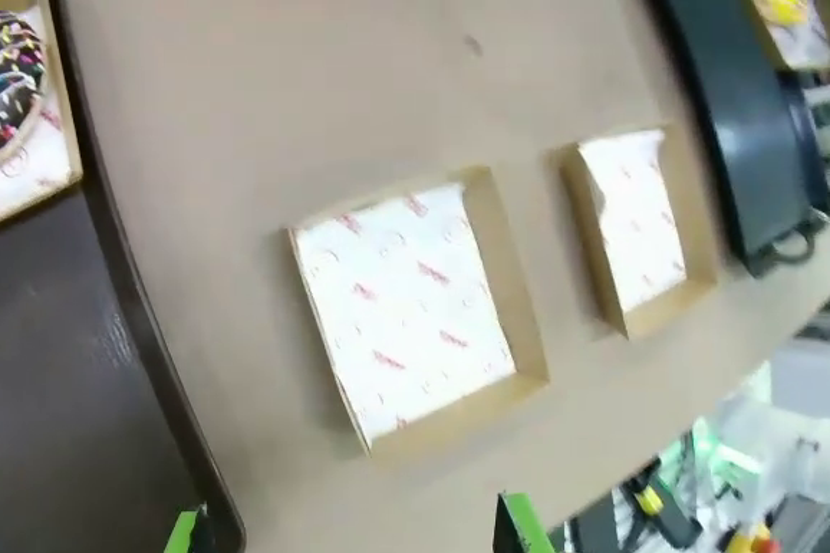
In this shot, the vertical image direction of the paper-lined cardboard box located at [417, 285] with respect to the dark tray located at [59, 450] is up.
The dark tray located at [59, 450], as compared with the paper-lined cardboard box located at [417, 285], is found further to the left in the image.
